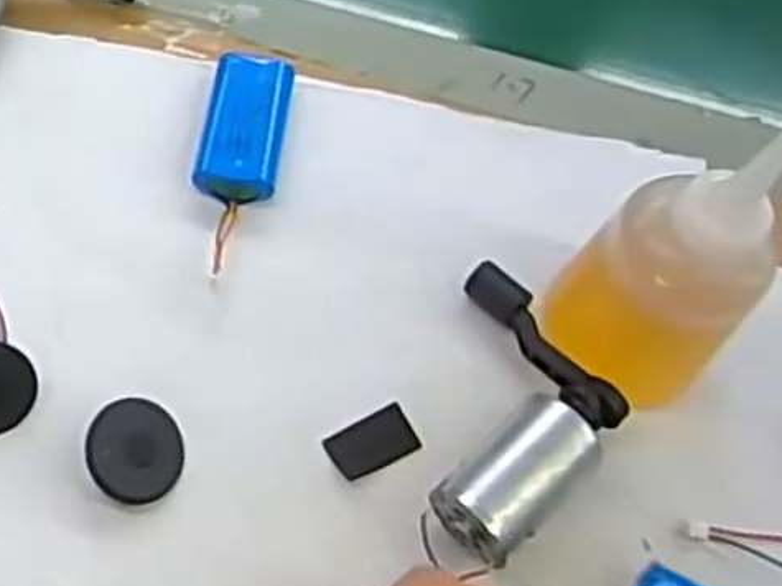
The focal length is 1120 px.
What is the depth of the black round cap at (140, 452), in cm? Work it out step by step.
Endpoints: (134, 397), (134, 506)
Real span ≈ 4.2 cm
Apparent span = 506 − 397 = 109 px
Depth = focal length × real span ÷ apparent span = 1120 × 4.2 ÷ 109 = 43.2 cm
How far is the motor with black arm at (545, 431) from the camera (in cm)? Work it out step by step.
Endpoints: (575, 361), (439, 523)
Real span ≈ 8.0 cm
Apparent span = √((575 − 439)² + (523 − 361)²) = 212 px
Depth = focal length × real span ÷ apparent span = 1120 × 8.0 ÷ 212 = 42.3 cm
